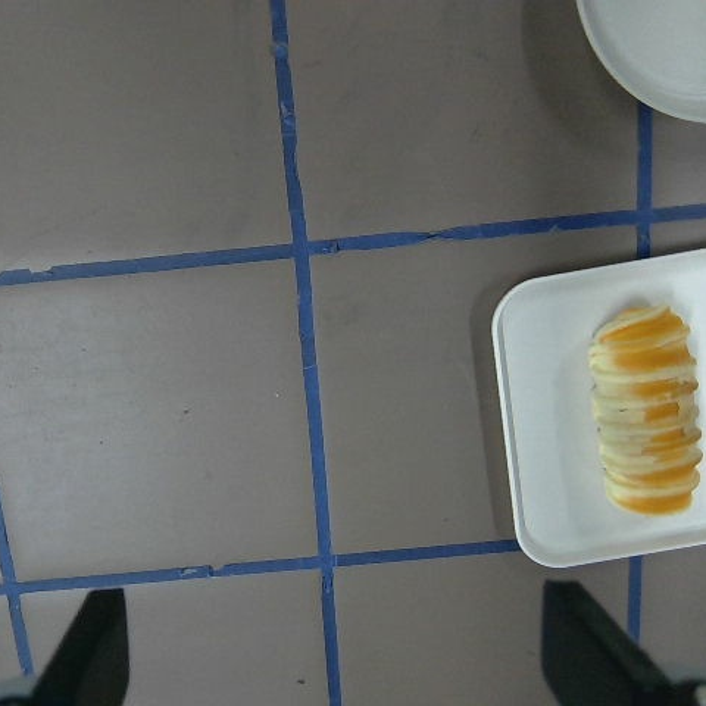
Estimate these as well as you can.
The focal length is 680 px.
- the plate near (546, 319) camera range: 48.0 centimetres.
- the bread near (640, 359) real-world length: 14.4 centimetres.
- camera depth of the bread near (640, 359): 44.9 centimetres.
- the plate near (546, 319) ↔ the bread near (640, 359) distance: 6.5 centimetres.
